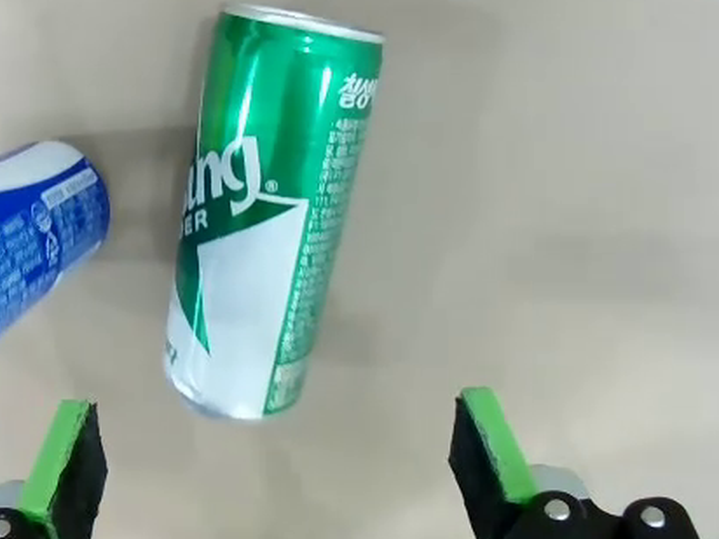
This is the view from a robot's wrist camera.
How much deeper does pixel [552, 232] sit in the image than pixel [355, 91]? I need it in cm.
The difference in camera distance, pixel [552, 232] minus pixel [355, 91], is 6 cm.

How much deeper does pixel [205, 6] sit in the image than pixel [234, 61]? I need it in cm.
The difference in camera distance, pixel [205, 6] minus pixel [234, 61], is 4 cm.

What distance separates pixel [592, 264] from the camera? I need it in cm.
Looking through the camera, pixel [592, 264] is about 23 cm away.

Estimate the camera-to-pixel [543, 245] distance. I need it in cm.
Measured from the camera, pixel [543, 245] is 23 cm away.

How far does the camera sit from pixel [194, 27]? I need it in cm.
In camera coordinates, pixel [194, 27] has a depth of 20 cm.

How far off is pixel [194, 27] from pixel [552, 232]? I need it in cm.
The straight-line distance between pixel [552, 232] and pixel [194, 27] is 15 cm.

